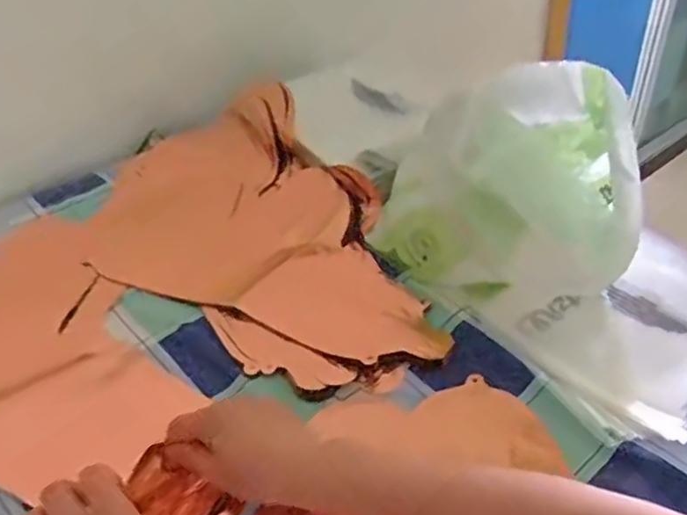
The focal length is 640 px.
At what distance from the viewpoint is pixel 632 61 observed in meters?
2.324

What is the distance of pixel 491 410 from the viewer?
0.506 meters

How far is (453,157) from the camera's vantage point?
1.816 feet

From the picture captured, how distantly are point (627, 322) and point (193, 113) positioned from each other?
3.241 feet

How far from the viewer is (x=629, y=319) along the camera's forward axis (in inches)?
22.33

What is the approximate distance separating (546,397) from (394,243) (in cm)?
20.2

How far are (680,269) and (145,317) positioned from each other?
517 millimetres

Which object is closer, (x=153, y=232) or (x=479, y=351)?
(x=479, y=351)

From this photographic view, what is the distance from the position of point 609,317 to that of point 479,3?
3.475 ft

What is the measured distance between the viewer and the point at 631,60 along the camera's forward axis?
232.9 centimetres

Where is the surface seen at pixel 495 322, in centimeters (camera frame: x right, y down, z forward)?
(13.8, 5.9, 56.6)

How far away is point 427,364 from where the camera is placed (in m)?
0.549

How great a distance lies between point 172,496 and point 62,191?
45.2 cm

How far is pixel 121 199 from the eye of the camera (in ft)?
2.557

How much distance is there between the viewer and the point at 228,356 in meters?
0.582

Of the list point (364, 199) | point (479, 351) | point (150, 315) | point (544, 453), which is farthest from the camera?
point (364, 199)

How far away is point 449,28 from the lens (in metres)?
1.527

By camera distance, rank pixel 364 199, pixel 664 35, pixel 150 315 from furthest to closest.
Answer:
1. pixel 664 35
2. pixel 364 199
3. pixel 150 315

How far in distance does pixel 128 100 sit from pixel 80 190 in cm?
44.4

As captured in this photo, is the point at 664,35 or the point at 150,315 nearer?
the point at 150,315

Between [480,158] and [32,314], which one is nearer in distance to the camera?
[480,158]

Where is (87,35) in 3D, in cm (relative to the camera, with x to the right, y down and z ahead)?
(-39.7, -34.9, 112.4)

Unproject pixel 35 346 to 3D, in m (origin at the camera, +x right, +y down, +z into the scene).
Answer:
(-0.268, 0.082, 0.615)
